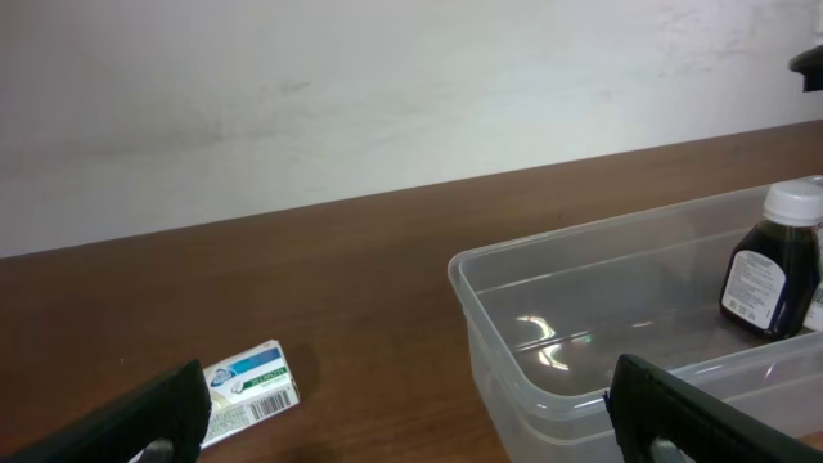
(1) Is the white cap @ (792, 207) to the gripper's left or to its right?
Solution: right
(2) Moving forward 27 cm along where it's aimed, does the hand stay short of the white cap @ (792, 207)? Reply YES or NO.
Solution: NO
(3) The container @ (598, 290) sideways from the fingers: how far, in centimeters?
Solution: right: 14.1 cm
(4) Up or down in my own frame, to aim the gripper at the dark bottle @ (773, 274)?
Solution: down
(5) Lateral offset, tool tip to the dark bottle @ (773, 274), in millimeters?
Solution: right: 250 mm
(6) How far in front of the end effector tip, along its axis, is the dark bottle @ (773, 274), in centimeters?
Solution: 17.5 cm
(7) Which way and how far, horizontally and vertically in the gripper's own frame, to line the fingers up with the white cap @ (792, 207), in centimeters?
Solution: right: 24.8 cm; down: 3.2 cm
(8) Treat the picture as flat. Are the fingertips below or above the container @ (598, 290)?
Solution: below
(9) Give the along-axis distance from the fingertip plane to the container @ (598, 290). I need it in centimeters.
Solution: 19.5 cm
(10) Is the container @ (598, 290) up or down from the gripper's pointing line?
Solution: down
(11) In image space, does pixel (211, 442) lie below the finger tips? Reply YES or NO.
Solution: YES
